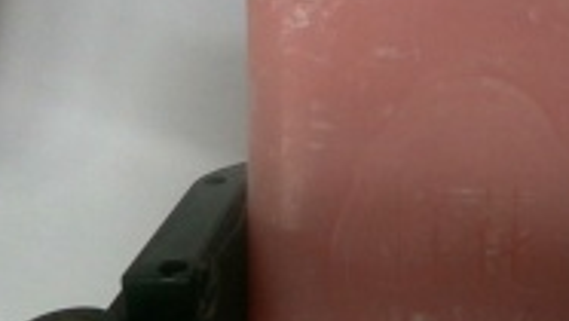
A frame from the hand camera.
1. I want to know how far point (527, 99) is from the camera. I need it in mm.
62 mm
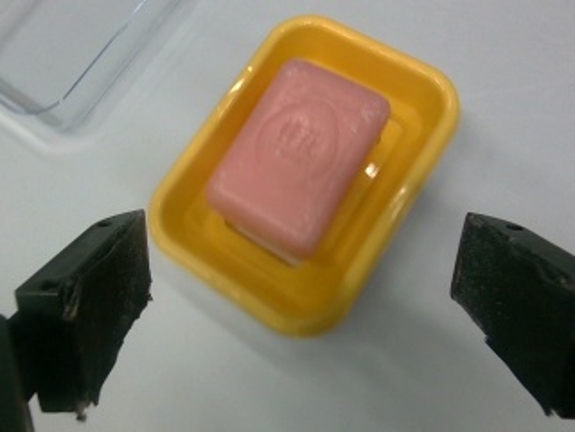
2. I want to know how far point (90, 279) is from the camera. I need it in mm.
67 mm
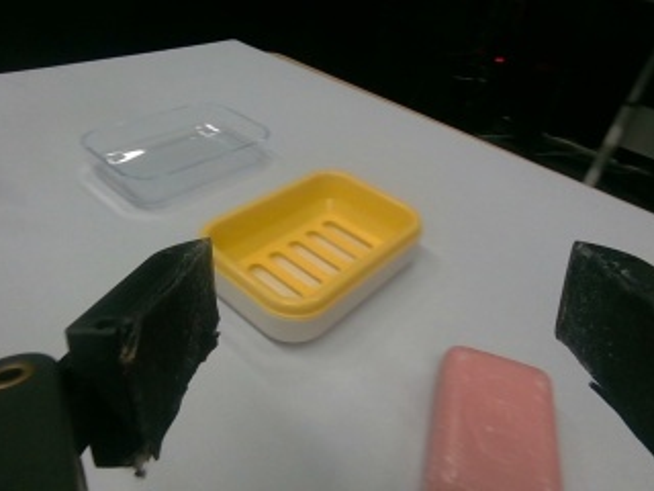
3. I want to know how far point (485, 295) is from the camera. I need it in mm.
294 mm
